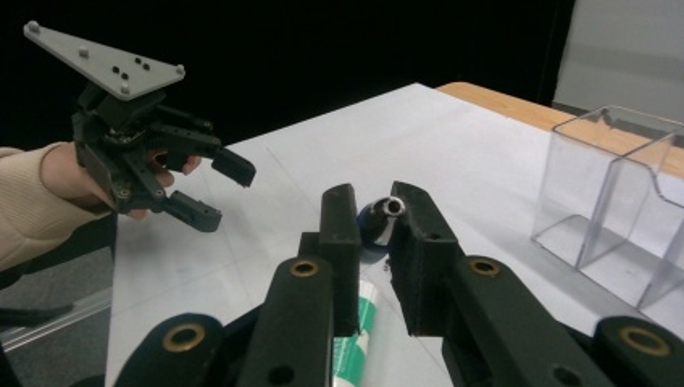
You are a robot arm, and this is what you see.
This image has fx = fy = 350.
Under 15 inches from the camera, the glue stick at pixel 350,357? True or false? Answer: true
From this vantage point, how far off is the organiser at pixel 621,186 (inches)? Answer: 7.9
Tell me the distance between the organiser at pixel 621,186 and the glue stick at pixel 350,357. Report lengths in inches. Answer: 7.3
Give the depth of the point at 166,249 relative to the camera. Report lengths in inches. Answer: 13.7
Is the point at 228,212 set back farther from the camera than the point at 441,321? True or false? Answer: true
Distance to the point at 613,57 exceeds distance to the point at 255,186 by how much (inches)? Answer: 40.0
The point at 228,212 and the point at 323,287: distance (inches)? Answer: 13.5
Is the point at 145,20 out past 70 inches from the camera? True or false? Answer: false
